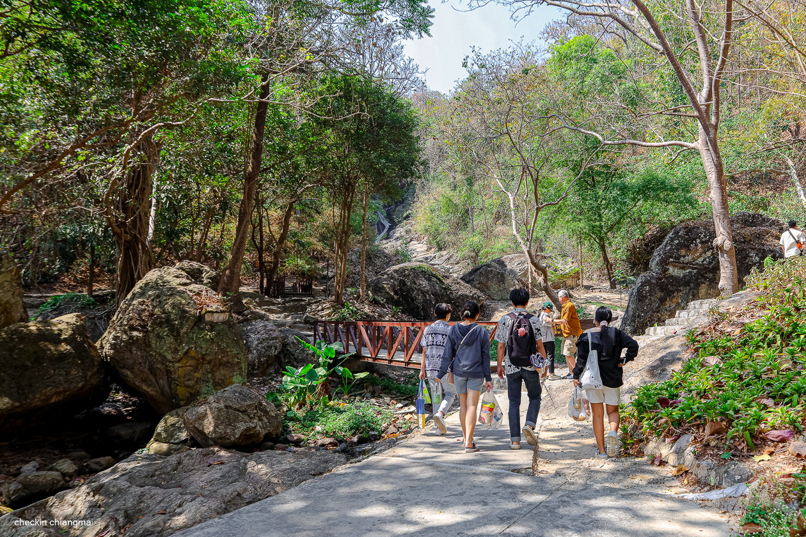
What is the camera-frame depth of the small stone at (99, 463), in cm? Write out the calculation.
Edges: (87, 466), (116, 460)
Physical size across the view ≈ 41.7 cm
Size in the image = sqrt((116 - 87)^2 + (466 - 460)^2) = 30 px
Focal length ≈ 470 px
Depth = focal length * physical size / size in the image = 470 * 41.7 / 30 = 653.3 cm
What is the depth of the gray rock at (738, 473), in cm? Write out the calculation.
Edges: (722, 474), (752, 474)
Physical size across the view ≈ 20.3 cm
Size in the image = 752 - 722 = 30 px
Depth = focal length * physical size / size in the image = 470 * 20.3 / 30 = 318.0 cm
